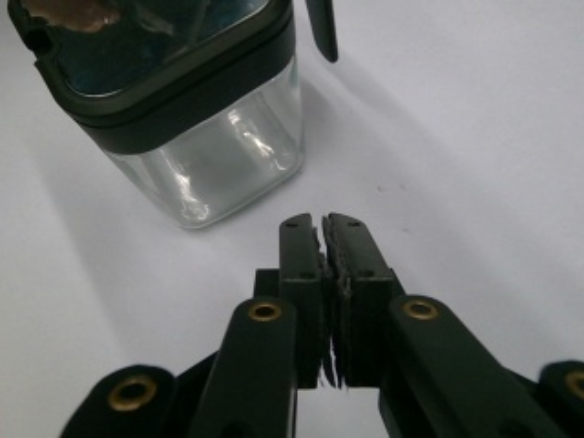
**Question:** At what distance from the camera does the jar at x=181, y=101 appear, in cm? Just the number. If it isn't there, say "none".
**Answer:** 11

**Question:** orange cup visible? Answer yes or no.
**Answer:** No.

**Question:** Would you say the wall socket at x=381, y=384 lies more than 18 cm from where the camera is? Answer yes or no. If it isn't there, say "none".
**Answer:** none

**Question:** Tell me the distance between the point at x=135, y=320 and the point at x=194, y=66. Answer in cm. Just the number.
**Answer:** 11

